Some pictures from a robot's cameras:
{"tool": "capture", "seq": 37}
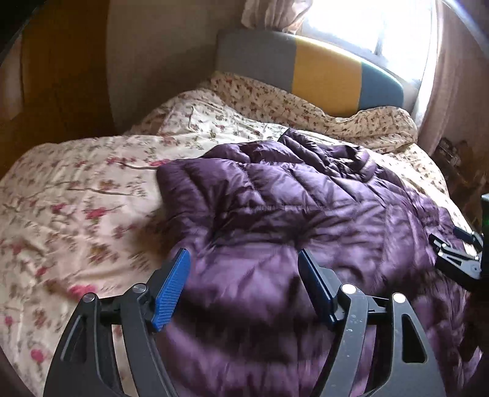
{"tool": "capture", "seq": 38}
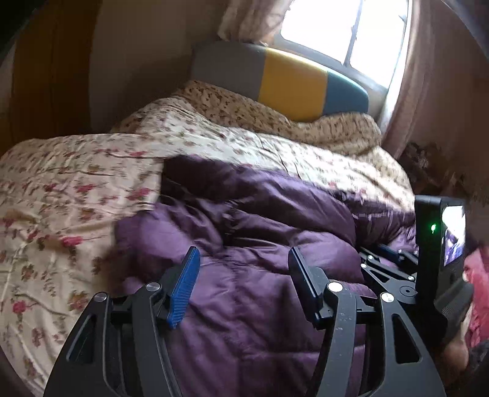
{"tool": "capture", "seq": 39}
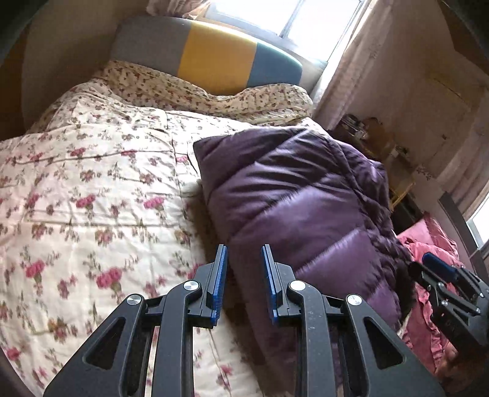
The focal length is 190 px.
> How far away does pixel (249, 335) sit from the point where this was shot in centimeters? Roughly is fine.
16 cm.
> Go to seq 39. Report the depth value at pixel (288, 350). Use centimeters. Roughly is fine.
12 cm.
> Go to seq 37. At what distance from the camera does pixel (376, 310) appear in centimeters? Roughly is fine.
6 cm.
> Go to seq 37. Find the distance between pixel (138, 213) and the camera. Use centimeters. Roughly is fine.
20 cm.
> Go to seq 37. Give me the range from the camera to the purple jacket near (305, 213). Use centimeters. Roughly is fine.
16 cm.
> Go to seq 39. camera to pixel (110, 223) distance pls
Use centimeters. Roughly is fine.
19 cm.
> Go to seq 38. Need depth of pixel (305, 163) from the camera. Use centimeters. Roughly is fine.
42 cm.
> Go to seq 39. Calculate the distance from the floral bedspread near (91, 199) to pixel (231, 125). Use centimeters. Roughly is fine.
58 cm.
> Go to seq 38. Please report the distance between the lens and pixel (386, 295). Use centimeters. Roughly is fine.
6 cm.
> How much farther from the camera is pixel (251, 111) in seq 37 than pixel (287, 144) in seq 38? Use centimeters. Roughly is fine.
19 cm.
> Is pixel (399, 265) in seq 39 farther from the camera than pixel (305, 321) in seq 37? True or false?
True.
